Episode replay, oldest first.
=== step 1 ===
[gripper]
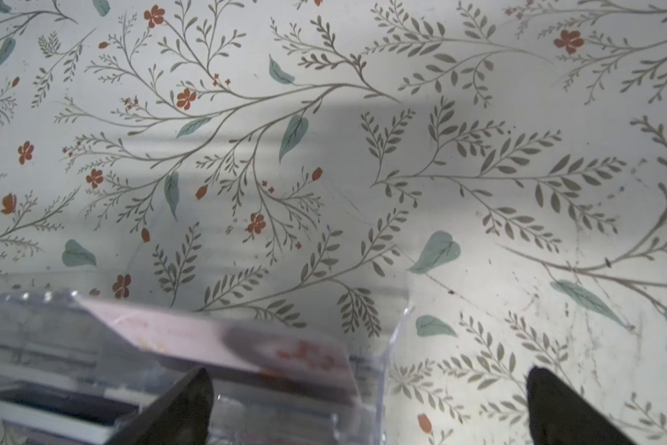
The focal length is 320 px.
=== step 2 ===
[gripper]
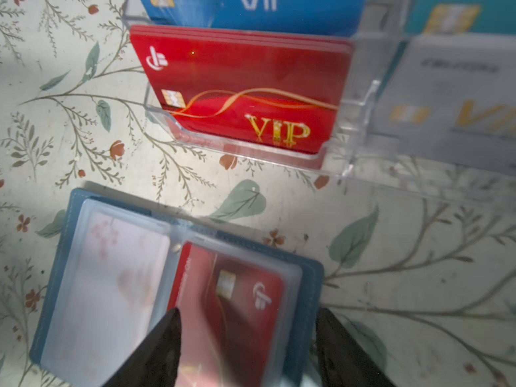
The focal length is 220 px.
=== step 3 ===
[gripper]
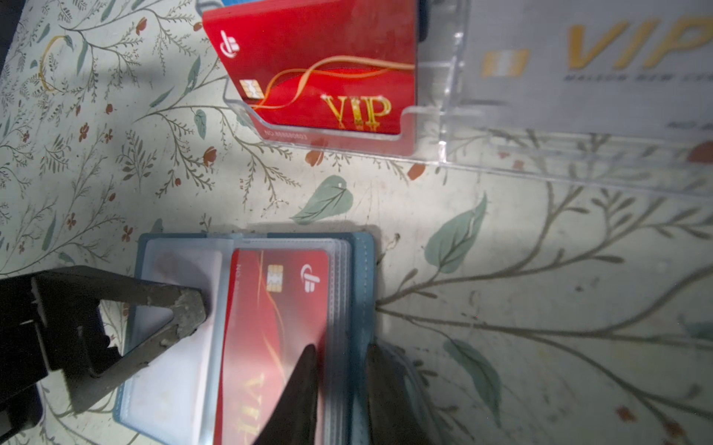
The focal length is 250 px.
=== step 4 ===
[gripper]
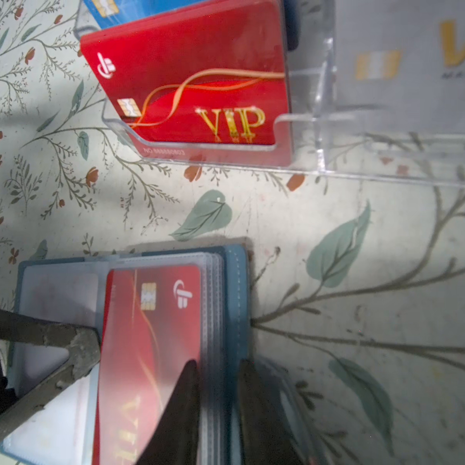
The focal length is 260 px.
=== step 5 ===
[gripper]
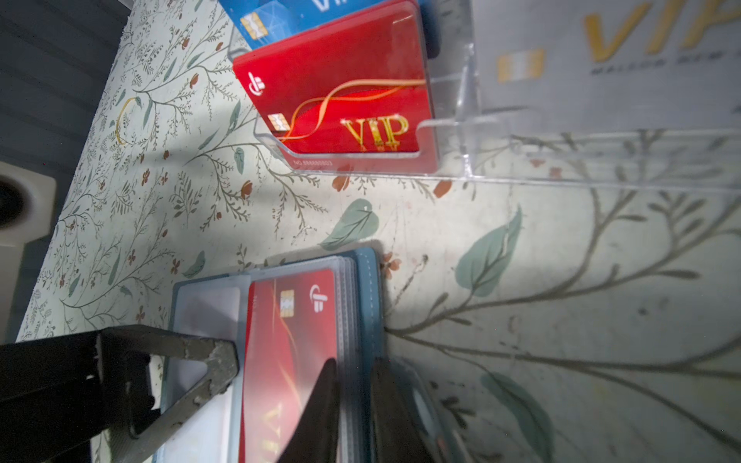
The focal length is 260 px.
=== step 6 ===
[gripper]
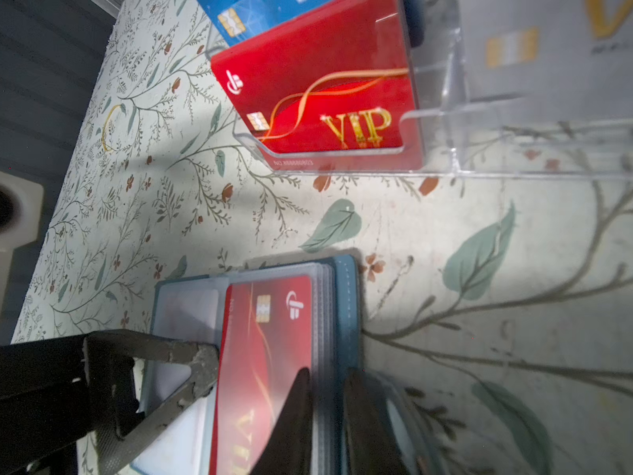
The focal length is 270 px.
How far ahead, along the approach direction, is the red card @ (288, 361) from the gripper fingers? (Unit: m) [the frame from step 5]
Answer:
0.012 m
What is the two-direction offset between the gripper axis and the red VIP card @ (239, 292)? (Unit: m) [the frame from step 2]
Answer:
0.004 m left and 0.000 m up
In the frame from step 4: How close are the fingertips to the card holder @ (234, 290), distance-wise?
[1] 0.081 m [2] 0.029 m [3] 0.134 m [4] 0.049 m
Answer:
2
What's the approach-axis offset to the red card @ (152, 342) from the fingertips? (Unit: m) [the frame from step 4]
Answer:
0.015 m
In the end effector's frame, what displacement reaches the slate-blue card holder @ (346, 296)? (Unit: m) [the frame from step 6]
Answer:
0.008 m right, 0.018 m up and 0.022 m forward
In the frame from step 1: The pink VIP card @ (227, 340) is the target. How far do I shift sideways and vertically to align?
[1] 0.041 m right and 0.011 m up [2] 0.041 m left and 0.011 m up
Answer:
2
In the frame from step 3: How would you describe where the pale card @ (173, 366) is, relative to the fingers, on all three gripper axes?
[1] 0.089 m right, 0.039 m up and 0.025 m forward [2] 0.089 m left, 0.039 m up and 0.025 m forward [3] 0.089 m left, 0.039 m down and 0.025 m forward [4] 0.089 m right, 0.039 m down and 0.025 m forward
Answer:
3
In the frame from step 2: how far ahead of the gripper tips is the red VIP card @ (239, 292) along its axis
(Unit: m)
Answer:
0.014 m
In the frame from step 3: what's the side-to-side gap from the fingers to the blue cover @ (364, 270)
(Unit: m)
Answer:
0.010 m right
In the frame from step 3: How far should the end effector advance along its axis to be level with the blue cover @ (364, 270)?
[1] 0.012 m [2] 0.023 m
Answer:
2
